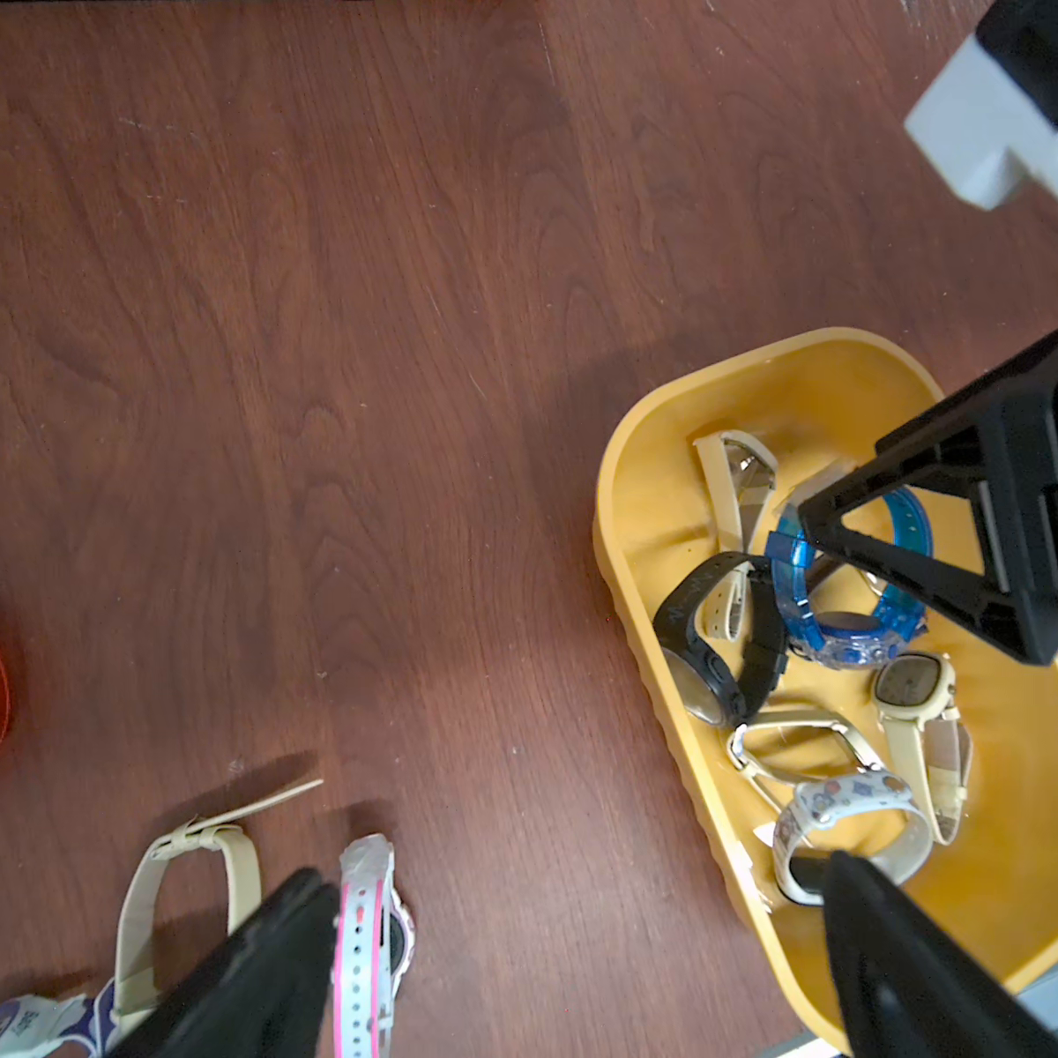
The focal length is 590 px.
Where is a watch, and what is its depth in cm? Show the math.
Pixel: (726, 699)
Edge pixels: (698, 565), (758, 710)
Span in the image = √((758 − 698)² + (710 − 565)²) = 157 px
True span ≈ 6.6 cm
Distance from the camera = focal length × true span ÷ span in the image = 590 × 6.6 ÷ 157 = 24.8 cm
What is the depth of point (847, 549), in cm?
21.7
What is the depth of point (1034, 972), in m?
0.22
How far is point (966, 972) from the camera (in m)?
0.07
